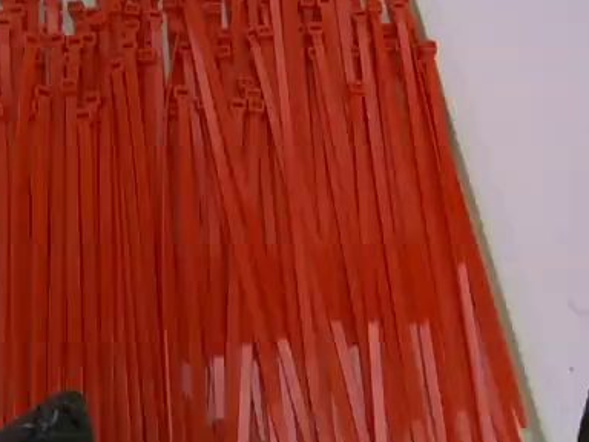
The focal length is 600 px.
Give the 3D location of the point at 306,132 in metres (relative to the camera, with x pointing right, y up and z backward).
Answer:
(0.007, 0.050, -0.335)

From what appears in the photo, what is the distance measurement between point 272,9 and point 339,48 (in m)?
0.046

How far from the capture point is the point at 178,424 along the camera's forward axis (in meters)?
0.281

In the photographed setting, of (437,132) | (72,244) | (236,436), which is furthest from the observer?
(437,132)

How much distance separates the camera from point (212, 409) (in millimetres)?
288

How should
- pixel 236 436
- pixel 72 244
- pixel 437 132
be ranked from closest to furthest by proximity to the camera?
pixel 236 436, pixel 72 244, pixel 437 132

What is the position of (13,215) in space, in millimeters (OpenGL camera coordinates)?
(-140, 3, -307)

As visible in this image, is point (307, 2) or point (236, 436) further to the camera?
point (307, 2)

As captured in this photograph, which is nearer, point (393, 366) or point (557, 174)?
point (393, 366)

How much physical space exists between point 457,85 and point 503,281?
0.413 feet

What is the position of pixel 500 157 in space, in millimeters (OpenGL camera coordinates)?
(123, 38, -350)

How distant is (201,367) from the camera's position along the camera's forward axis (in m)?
0.289

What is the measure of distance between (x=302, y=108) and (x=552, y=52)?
17.6cm

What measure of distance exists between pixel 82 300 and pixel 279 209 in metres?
0.107

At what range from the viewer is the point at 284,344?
0.962 ft

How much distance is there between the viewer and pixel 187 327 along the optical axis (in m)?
0.297

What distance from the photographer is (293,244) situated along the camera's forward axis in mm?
310

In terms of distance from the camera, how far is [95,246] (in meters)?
0.305

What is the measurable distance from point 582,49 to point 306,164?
0.209 m

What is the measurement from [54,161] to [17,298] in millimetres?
72

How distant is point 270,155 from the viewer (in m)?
0.331

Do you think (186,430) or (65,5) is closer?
(186,430)

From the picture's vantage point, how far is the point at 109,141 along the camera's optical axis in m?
0.323
